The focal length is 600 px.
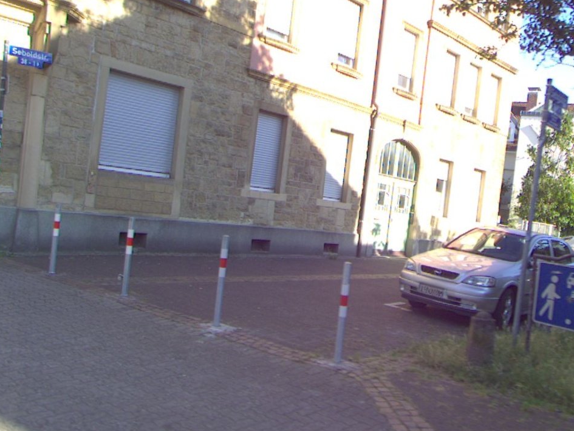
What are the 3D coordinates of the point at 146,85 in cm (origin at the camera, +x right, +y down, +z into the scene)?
(-271, -245, 1229)

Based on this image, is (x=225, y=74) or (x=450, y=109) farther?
(x=450, y=109)

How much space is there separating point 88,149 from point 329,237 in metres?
6.62

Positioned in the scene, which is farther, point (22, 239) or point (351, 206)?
point (351, 206)

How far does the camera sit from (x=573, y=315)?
19.2 feet

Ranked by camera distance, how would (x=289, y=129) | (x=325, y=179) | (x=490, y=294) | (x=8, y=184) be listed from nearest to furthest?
(x=490, y=294) → (x=8, y=184) → (x=289, y=129) → (x=325, y=179)

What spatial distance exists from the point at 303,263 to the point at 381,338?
6.75 m

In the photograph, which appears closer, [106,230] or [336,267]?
[106,230]

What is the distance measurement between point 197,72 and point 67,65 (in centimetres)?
265

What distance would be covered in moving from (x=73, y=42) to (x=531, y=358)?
9105mm

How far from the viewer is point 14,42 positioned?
34.4 ft

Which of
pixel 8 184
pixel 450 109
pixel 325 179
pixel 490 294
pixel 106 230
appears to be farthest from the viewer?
pixel 450 109

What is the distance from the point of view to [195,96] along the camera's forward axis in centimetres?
1283

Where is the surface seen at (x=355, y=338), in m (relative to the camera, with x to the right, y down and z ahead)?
(0.86, 1.46, 7.31)

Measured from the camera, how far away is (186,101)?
41.8 ft

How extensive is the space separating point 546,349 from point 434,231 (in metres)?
12.2

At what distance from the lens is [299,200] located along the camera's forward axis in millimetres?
15111

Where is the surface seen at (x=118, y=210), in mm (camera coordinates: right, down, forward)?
(-3163, -81, 11958)

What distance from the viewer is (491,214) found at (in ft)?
71.0

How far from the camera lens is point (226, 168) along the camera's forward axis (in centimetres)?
1347

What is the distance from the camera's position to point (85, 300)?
314 inches

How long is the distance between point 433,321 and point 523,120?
89.4ft

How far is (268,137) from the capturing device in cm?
1450
